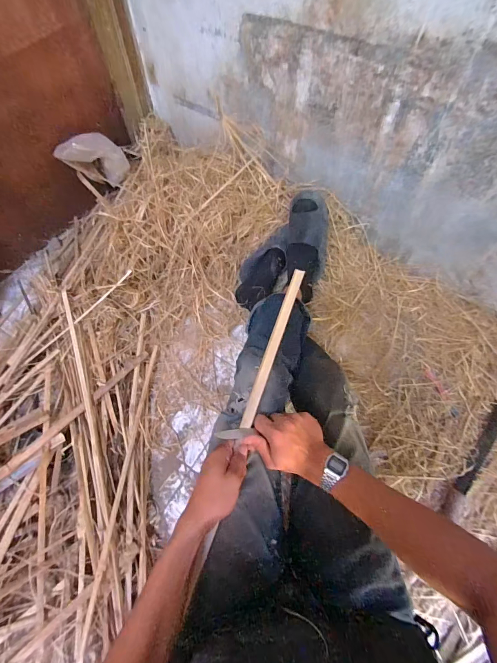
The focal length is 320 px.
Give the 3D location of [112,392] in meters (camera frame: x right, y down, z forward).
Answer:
(-0.378, 0.169, 0.893)

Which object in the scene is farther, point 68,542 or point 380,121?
point 380,121

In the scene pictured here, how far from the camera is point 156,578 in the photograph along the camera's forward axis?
1.286 ft

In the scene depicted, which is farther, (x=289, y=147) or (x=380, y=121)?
(x=289, y=147)

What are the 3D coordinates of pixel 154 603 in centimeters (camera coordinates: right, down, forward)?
(-11.2, 32.2, 38.1)

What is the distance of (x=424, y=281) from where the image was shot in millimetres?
1038

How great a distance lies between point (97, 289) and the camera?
981 millimetres

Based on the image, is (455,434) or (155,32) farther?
(155,32)

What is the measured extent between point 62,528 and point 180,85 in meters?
1.285

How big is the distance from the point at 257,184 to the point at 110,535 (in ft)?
3.420

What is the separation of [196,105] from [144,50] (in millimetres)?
214

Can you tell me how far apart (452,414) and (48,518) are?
105.1cm

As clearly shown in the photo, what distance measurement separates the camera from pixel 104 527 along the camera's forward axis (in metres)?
0.736

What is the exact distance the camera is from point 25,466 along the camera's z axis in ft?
2.589

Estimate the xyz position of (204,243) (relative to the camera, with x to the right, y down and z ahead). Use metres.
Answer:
(-0.141, -0.283, 1.037)

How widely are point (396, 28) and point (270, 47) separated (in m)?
0.309

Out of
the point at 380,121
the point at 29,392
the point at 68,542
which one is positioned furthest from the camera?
the point at 29,392

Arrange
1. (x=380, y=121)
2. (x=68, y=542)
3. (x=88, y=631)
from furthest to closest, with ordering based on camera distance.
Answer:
(x=380, y=121)
(x=68, y=542)
(x=88, y=631)

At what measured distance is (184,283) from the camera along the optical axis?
104.2 centimetres

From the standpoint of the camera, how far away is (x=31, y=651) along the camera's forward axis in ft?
2.161

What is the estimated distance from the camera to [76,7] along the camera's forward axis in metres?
0.910

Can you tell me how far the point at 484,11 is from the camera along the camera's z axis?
579mm

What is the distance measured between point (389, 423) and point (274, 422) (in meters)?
0.500
